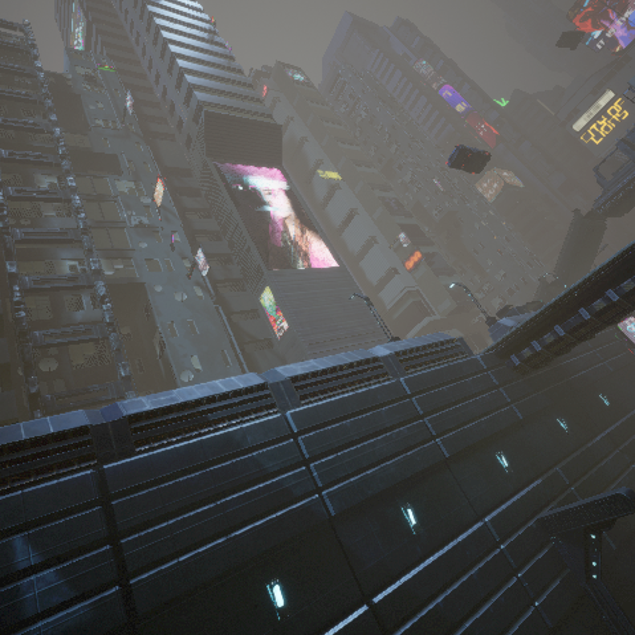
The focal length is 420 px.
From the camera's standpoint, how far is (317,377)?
55.7ft

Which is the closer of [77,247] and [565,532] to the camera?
[565,532]

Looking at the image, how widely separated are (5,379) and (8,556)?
1547cm

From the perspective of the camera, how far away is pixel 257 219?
5689 cm

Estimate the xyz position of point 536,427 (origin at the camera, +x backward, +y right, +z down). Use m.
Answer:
(-21.28, 10.58, 5.32)

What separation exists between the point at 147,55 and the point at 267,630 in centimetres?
5930

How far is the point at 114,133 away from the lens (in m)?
39.2

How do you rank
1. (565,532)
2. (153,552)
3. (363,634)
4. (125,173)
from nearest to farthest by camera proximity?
(153,552) < (363,634) < (565,532) < (125,173)

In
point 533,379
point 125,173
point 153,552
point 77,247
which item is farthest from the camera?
point 125,173

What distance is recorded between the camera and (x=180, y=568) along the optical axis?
1054cm

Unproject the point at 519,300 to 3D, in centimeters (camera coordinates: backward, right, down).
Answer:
(-6844, 3158, -282)

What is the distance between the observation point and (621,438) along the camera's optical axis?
23.9 m

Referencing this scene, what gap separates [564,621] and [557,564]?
1.78 m

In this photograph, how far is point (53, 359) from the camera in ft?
79.4

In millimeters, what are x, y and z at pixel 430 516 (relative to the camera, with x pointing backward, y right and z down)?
(-15270, 3928, 6972)

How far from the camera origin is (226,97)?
44.5 m

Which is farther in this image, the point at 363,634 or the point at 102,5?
the point at 102,5

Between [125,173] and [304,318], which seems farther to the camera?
[125,173]

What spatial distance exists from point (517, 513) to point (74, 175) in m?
37.7

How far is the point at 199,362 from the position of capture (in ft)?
95.1

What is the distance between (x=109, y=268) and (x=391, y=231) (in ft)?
144

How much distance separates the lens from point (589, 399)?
2525 centimetres

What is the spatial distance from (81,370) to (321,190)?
53169 mm
